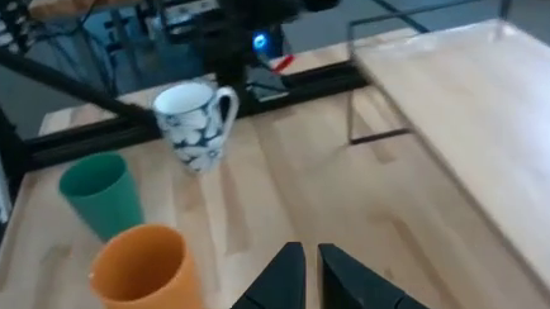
How far apart are the fingertips and the dark green cup at (107, 203), in millimetres? -> roughly 388 millimetres
how about the orange mug at (153, 300), up or down from the tool axis in the gripper cam? -> down
Give me the range from the camera to the orange mug at (153, 300). In millimetres, please. -> roughly 333 millimetres
